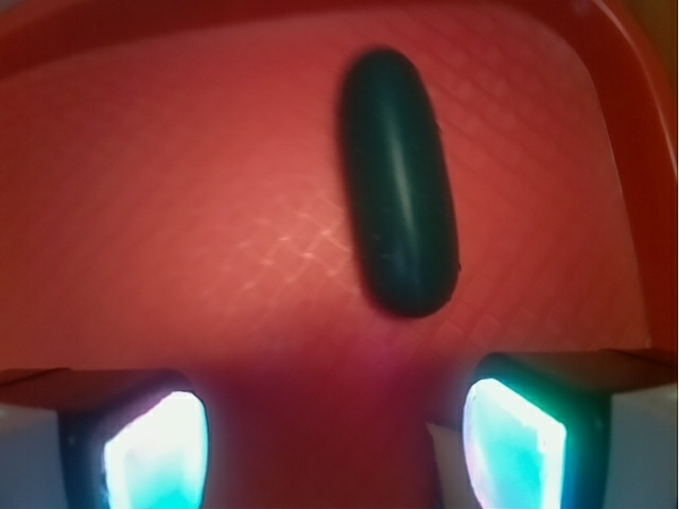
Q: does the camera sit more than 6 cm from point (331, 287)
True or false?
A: true
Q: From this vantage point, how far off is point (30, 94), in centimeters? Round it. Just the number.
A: 11
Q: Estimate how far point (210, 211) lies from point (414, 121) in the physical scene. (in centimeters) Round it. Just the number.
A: 7
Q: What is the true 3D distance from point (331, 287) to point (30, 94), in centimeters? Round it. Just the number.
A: 12
